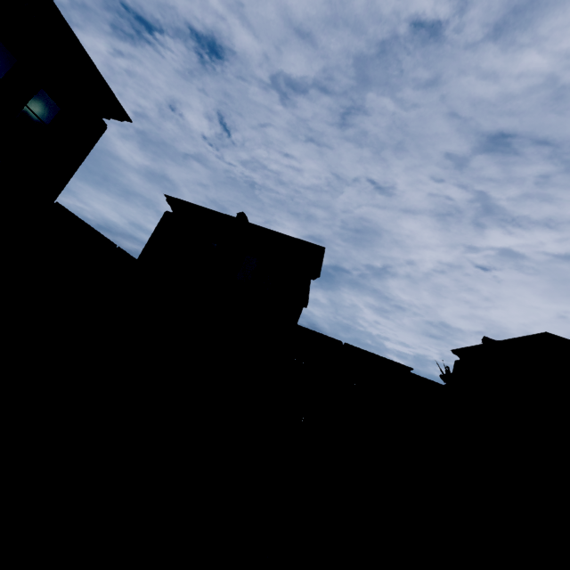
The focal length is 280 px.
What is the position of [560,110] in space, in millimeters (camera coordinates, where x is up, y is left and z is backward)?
(43758, -69275, -71625)

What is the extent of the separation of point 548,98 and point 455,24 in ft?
99.9

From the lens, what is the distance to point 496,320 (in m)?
78.8

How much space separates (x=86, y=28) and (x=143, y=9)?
15.8 metres

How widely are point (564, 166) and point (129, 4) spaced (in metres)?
121

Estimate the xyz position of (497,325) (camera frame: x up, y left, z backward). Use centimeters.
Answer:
(-1117, -5855, -7856)

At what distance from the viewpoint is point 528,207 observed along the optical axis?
76875mm

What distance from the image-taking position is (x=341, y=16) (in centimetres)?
7862

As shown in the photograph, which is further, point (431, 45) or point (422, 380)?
point (431, 45)

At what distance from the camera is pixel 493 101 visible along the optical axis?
251ft

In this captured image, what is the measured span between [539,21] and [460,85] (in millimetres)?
18651

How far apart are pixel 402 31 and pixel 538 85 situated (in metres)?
37.7

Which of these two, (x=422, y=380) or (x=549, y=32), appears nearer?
(x=422, y=380)

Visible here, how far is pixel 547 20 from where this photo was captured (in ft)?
225

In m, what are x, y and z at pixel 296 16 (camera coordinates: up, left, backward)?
(75.02, -3.11, -79.62)

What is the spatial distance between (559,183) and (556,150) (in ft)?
28.4

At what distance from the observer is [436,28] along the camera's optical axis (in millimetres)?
75875

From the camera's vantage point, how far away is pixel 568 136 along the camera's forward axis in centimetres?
7188

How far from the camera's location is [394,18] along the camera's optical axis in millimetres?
77000

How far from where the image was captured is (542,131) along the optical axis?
242 feet
